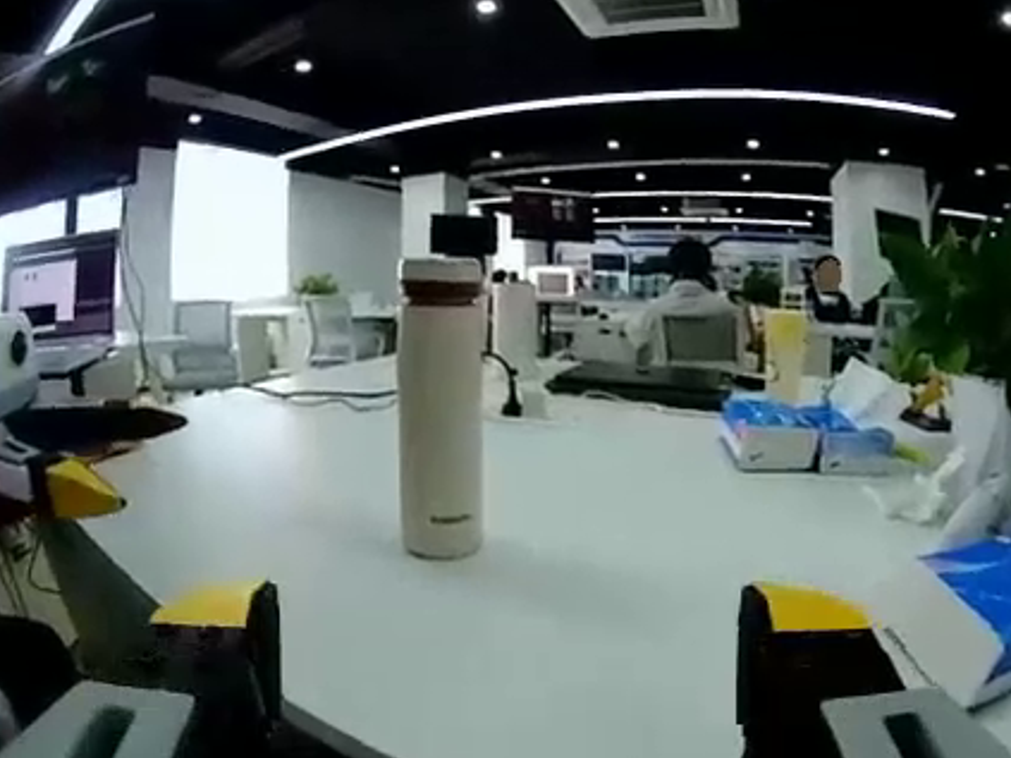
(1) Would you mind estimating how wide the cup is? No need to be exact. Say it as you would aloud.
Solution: six centimetres
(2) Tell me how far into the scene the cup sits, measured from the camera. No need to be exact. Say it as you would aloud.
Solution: thirty-six centimetres
